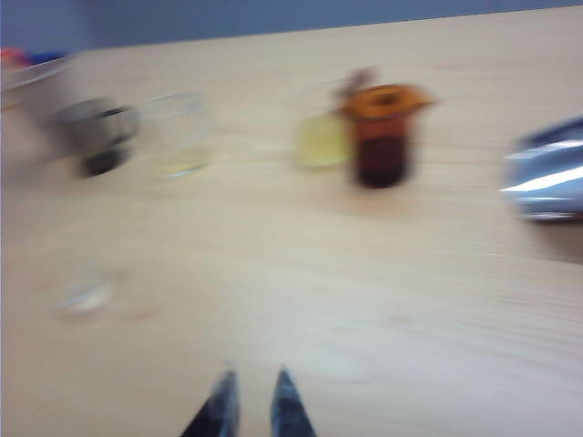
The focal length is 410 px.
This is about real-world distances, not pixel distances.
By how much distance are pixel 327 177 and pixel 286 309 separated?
0.141 metres

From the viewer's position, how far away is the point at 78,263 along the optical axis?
1.079 ft

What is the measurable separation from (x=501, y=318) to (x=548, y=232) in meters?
0.077

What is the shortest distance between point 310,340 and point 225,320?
0.056 m

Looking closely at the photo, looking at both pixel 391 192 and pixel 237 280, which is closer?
pixel 237 280

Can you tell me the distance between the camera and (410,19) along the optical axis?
2.126 feet

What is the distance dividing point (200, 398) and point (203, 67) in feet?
1.876

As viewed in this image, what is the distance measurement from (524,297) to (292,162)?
22.4 centimetres

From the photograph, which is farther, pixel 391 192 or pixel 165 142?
pixel 165 142

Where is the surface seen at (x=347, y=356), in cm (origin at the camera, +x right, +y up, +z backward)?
(2.7, -7.4, -21.9)

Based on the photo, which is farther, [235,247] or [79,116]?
[79,116]

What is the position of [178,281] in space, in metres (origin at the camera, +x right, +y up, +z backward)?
(-0.082, -0.045, -0.289)

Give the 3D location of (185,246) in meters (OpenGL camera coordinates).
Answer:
(-0.086, -0.022, -0.319)

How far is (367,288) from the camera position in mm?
252

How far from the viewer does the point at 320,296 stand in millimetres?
254

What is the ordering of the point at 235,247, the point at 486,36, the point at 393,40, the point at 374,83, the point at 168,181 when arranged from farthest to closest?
the point at 393,40 > the point at 486,36 > the point at 374,83 > the point at 168,181 > the point at 235,247

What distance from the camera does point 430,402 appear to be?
19.2 cm

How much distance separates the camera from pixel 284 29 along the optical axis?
74.6 cm

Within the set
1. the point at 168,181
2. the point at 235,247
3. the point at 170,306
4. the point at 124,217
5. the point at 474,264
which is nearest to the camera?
the point at 474,264

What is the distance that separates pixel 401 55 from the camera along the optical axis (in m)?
0.541

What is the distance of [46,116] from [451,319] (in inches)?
18.18

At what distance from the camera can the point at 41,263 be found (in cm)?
33.9

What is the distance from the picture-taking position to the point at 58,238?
36.3 cm
